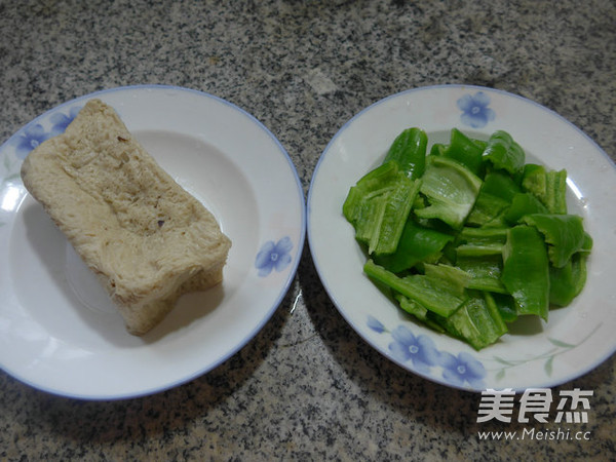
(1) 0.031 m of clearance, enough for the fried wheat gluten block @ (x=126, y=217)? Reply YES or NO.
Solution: NO
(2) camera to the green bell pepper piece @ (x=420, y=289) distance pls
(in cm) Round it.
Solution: 38 cm
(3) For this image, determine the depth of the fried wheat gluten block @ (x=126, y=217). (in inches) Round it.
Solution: 15 in
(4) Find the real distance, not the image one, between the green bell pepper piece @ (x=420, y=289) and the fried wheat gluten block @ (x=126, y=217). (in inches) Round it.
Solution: 7 in
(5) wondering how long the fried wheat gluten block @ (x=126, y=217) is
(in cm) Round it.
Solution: 12 cm
